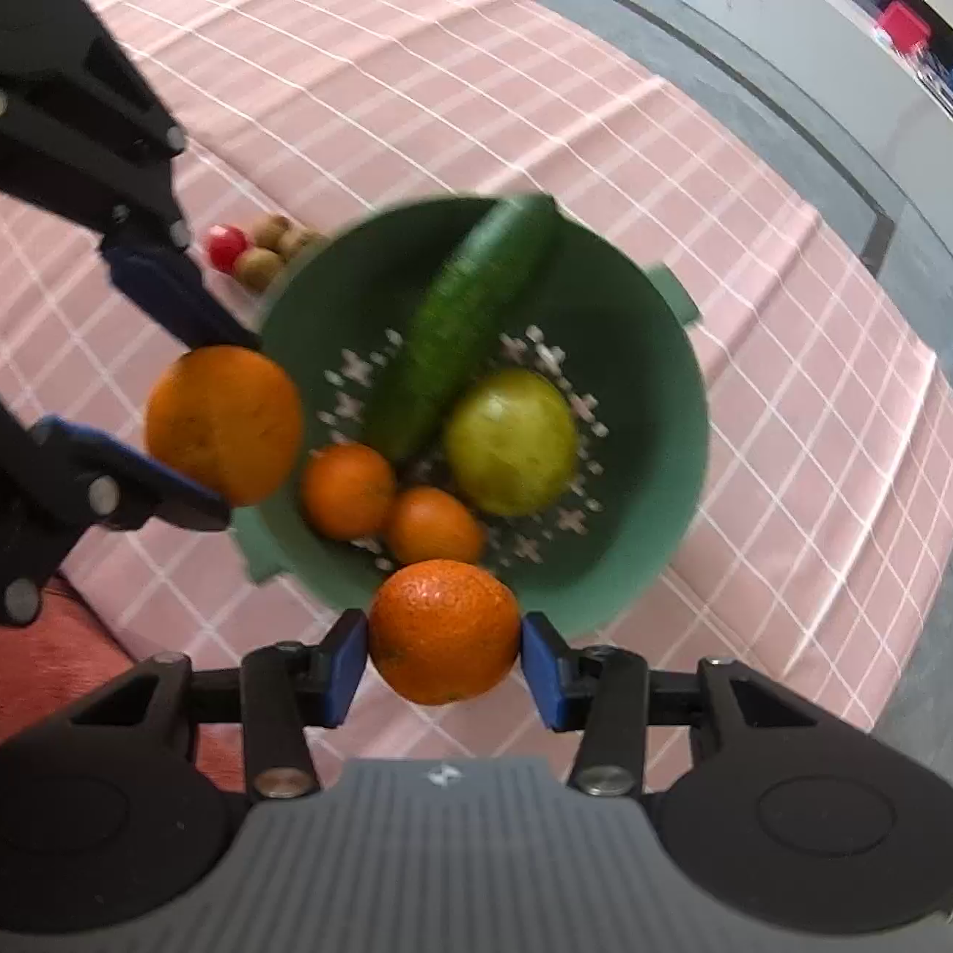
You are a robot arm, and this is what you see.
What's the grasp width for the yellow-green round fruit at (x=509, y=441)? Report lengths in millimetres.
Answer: Best guess: 57mm.
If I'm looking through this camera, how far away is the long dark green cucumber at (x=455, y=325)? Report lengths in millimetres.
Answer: It's 223mm away.
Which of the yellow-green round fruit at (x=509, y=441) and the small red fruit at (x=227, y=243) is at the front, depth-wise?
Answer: The yellow-green round fruit is closer to the camera.
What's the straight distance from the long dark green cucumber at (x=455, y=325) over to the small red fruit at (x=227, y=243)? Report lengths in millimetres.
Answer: approx 153mm
